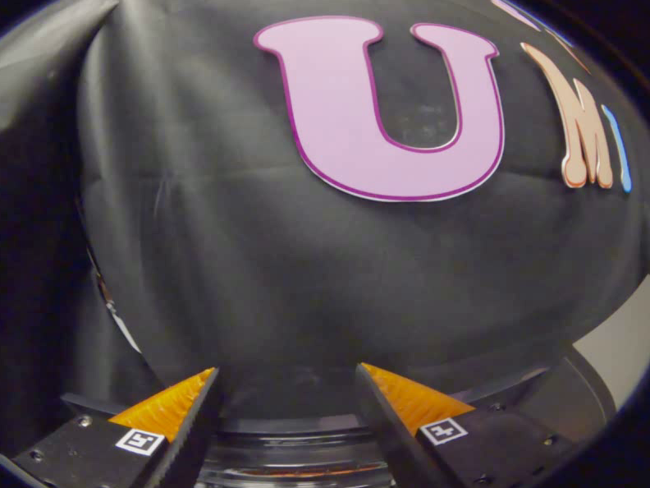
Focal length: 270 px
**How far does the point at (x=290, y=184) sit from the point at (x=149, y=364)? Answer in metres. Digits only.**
0.341

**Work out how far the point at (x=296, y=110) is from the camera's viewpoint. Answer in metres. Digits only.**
0.285

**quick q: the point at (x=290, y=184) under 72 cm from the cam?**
Yes.

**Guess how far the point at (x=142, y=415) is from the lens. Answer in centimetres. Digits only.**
6.8

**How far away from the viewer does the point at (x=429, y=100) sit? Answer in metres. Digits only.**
0.272

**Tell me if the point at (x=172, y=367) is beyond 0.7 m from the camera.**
No.

